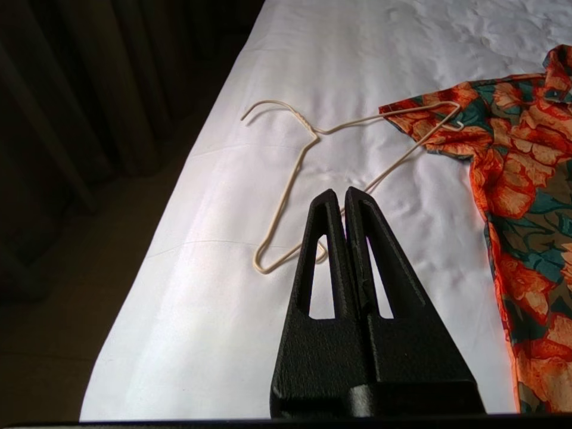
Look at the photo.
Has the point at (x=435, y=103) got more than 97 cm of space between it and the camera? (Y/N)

N.

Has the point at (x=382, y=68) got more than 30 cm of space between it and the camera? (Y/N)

Y.

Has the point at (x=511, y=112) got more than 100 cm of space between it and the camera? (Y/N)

N.

